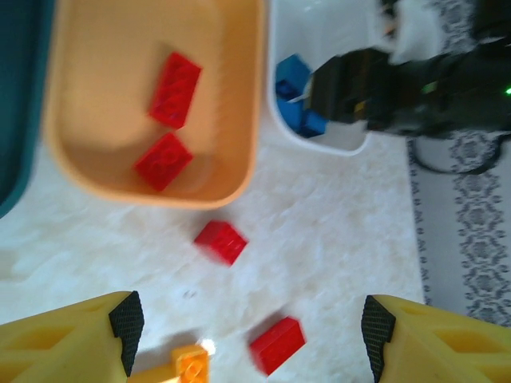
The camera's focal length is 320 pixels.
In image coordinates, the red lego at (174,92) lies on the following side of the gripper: left.
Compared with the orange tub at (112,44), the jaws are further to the right in the image.
